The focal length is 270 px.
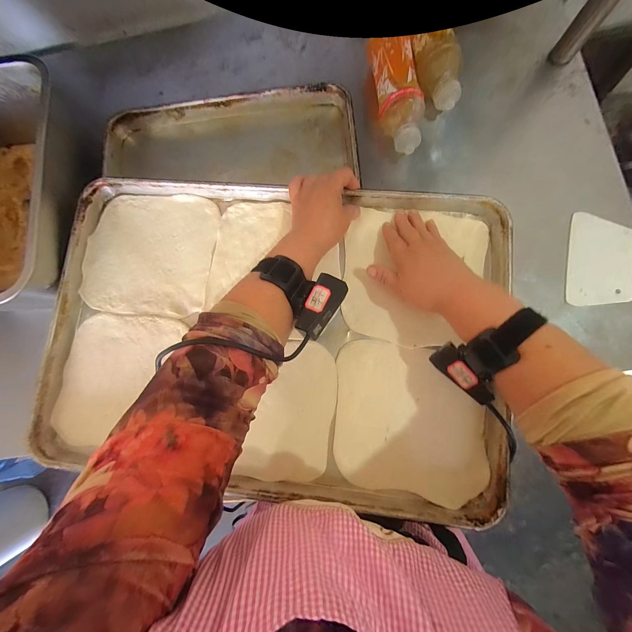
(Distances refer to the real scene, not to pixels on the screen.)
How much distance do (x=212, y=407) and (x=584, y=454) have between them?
0.922ft

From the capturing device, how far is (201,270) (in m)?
0.398

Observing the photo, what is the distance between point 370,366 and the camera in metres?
0.362

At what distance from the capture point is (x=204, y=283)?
1.294ft

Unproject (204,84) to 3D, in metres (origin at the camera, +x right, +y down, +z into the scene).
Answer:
(-0.222, -0.460, 0.544)

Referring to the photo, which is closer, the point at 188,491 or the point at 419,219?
the point at 188,491

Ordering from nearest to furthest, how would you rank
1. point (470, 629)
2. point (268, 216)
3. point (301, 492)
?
point (470, 629) → point (301, 492) → point (268, 216)

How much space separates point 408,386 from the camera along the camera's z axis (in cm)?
35.4

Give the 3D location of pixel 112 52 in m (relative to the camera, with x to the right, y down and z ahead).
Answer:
(-0.389, -0.504, 0.524)

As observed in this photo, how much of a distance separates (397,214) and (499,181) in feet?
0.737

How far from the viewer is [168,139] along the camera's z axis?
18.66 inches

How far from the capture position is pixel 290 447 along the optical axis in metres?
0.357

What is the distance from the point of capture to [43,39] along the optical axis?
596 millimetres

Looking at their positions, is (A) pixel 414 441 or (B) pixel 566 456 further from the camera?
(A) pixel 414 441

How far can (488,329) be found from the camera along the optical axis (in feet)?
0.832

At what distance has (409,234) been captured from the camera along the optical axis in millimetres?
352

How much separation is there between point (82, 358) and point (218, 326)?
0.288 m

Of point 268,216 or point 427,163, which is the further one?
point 427,163

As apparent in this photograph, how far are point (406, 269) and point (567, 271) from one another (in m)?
0.316

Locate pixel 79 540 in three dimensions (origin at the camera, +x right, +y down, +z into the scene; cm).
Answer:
(-12.5, 11.8, 14.5)

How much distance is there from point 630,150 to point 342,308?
1170 millimetres

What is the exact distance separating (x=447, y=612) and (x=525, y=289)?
1.402 feet

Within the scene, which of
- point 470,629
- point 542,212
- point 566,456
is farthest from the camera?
point 542,212
